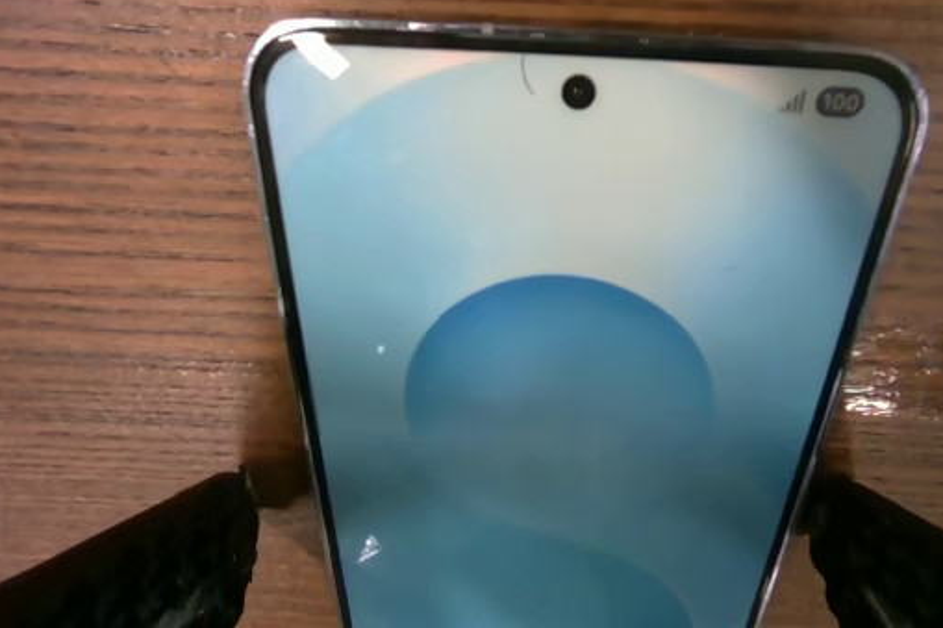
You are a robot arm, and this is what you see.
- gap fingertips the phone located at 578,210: 52 millimeters
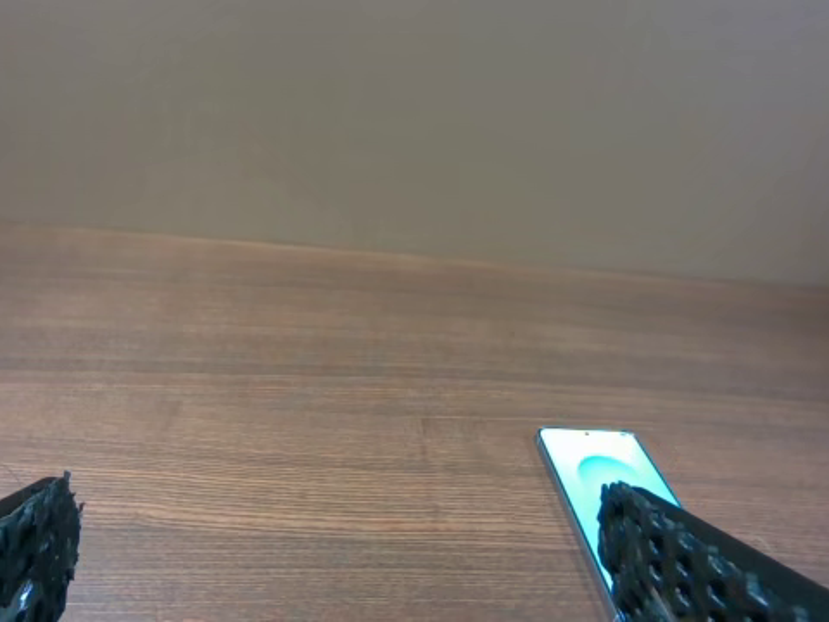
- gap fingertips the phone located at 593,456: 315 millimeters
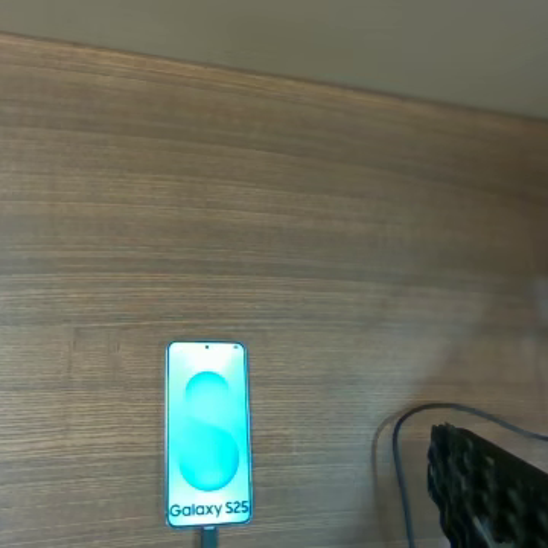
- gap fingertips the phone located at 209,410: 326 millimeters
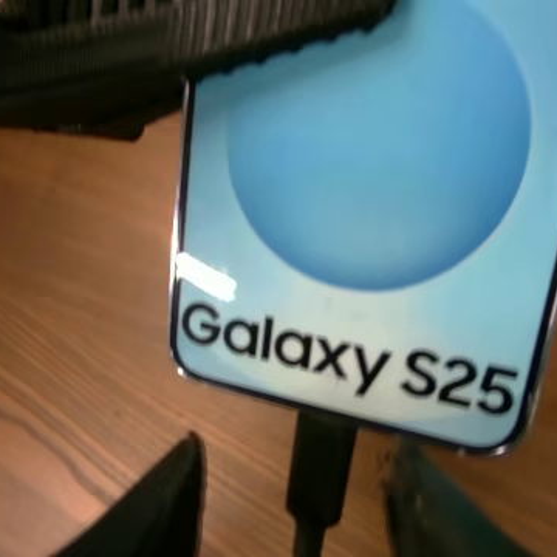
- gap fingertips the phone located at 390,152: 59 millimeters
